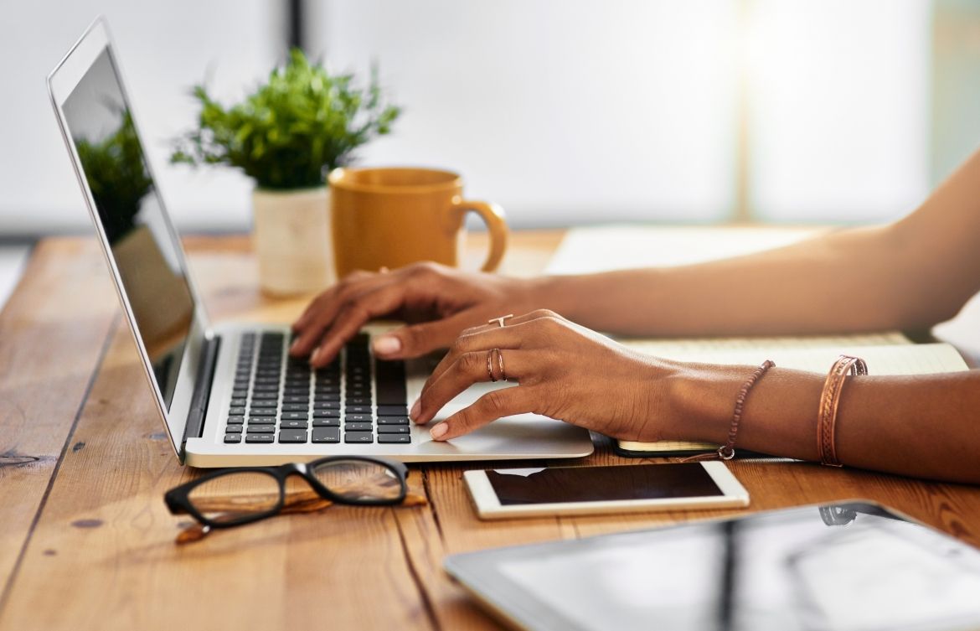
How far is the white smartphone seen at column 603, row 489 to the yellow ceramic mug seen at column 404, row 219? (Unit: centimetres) About 37.1 cm.
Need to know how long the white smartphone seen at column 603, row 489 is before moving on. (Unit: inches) About 5.2 in.
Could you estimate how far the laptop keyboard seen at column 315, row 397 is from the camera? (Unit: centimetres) About 95.1 cm.
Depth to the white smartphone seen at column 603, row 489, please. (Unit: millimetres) About 829 mm.
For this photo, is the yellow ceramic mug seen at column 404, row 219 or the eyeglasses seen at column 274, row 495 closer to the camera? The eyeglasses.
